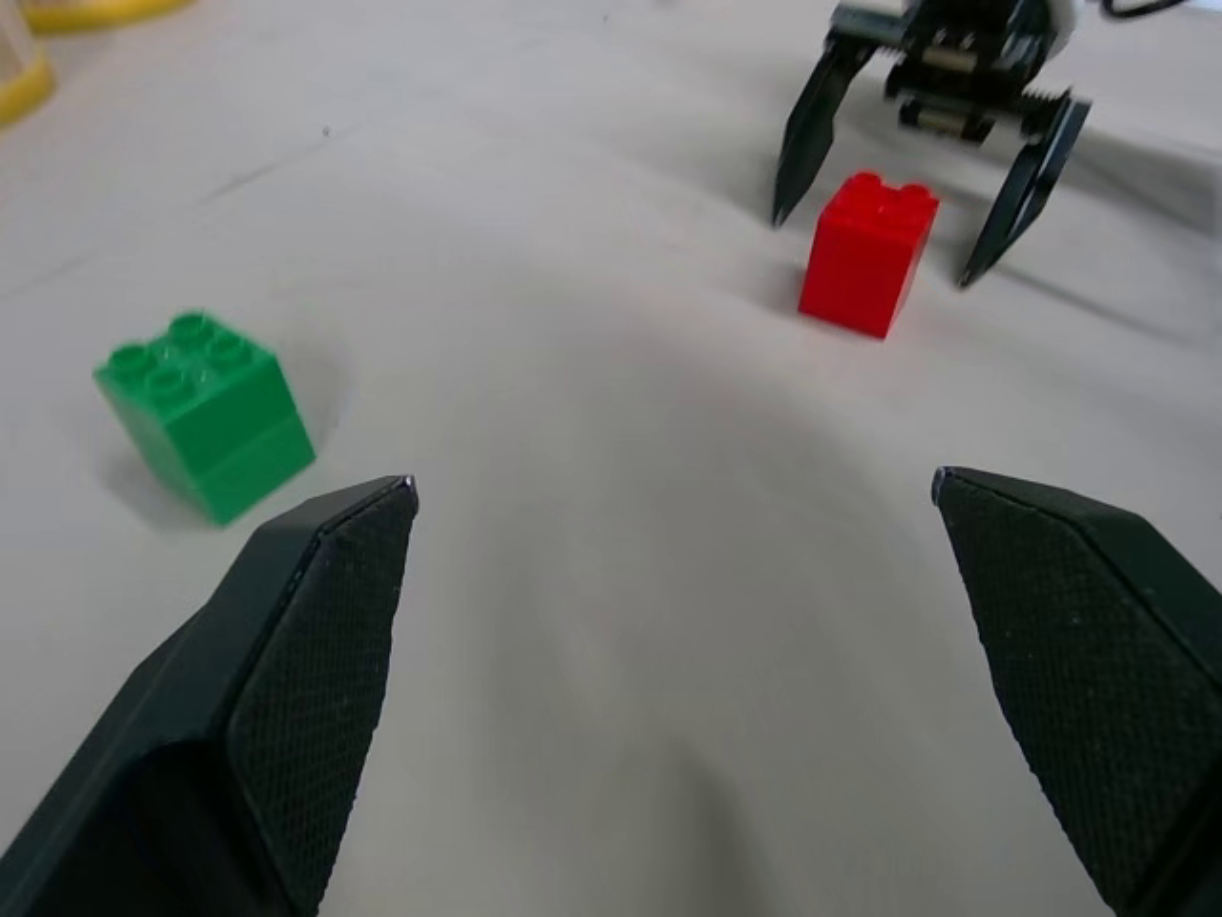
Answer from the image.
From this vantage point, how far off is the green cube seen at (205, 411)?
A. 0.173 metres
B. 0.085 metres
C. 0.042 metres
A.
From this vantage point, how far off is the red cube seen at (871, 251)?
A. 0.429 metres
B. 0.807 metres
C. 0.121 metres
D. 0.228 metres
D.
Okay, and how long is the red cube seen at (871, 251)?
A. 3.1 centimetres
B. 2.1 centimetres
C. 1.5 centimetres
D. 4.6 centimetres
D.
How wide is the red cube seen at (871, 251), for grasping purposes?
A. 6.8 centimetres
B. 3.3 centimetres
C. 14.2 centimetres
B.
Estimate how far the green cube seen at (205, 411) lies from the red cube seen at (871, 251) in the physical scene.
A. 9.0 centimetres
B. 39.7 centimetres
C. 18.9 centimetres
C.
